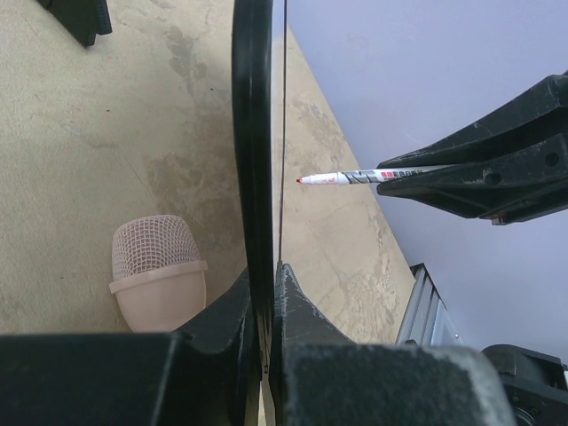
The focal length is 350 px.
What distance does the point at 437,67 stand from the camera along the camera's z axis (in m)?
0.508

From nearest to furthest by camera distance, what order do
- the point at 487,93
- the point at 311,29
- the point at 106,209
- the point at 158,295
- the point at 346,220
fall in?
the point at 158,295 < the point at 106,209 < the point at 346,220 < the point at 487,93 < the point at 311,29

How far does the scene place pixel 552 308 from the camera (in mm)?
541

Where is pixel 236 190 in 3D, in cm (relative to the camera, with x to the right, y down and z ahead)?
(-4.6, -2.2, 30.1)

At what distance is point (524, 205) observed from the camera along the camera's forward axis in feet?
0.764

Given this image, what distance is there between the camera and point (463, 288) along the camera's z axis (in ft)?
1.960

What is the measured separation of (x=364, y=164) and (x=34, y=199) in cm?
50.8

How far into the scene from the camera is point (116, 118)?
9.07 inches

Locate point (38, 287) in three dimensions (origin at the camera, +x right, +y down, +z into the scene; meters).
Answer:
(-0.119, 0.034, 0.162)

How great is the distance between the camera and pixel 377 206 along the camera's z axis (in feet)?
1.862

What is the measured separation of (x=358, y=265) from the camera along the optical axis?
0.434 m

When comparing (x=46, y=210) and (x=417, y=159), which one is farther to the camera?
(x=417, y=159)

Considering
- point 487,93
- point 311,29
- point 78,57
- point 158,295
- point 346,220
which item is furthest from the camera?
point 311,29

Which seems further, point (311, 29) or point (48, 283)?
point (311, 29)

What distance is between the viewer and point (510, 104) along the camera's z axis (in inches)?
8.12

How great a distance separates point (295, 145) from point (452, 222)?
1.040 feet

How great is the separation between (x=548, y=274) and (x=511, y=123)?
0.445m

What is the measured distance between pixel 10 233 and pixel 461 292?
2.063 ft

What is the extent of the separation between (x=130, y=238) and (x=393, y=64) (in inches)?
19.59

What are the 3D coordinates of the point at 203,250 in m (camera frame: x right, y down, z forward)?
(-0.061, 0.025, 0.247)

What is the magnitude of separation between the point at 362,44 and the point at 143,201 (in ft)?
1.515

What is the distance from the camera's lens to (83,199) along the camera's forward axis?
0.194 m
